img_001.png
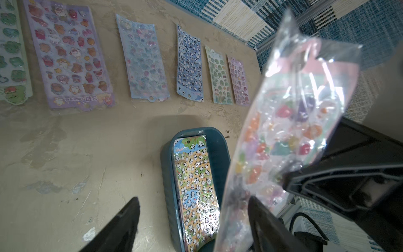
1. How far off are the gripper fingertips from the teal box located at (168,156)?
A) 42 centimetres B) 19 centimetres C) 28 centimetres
B
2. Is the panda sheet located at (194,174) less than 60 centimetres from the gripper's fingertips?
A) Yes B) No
A
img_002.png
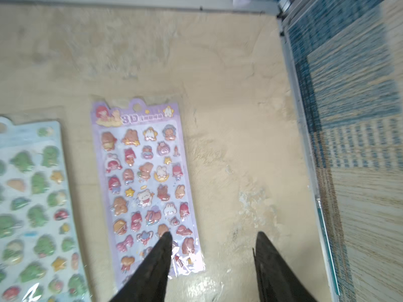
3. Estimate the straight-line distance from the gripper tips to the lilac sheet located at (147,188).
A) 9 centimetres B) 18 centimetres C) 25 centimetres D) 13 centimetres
D
